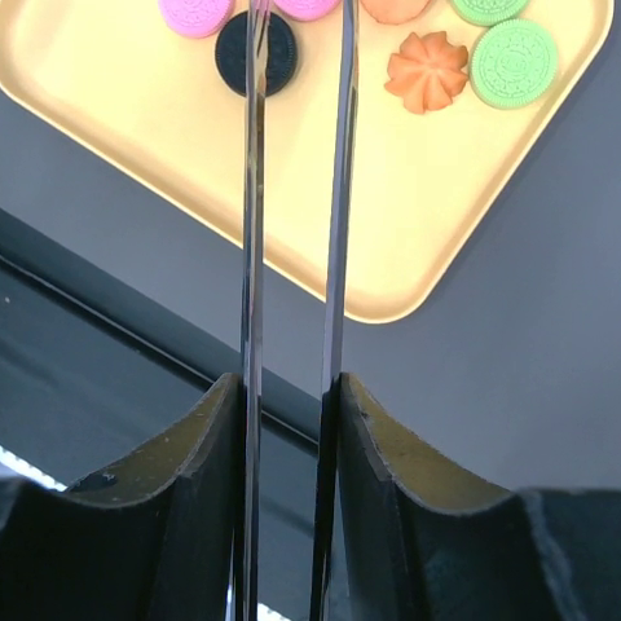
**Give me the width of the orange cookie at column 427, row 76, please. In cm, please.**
4.0

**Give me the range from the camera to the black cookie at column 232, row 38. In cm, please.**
28.2

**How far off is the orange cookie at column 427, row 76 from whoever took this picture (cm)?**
26.9

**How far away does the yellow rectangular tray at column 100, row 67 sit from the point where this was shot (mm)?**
307

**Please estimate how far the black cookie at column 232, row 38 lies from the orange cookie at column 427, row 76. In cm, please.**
11.0

